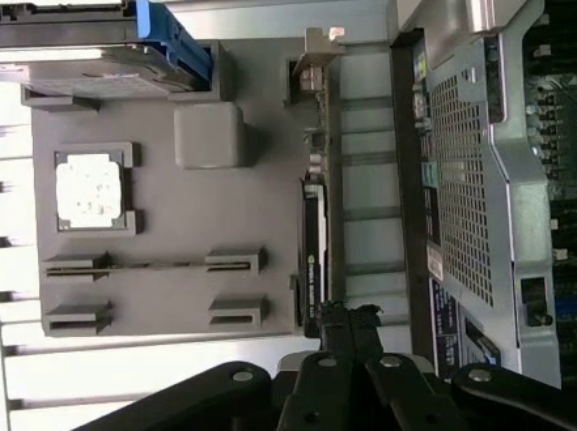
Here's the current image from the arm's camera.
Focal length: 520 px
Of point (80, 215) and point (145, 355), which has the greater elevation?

point (80, 215)

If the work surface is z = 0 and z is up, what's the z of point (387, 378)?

27.7 cm

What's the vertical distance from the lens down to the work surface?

37.2 cm

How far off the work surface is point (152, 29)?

16.4 cm

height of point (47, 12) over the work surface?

15.6 cm

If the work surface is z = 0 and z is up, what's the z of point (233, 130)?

14.6 cm

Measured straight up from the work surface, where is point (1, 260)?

0.0 cm

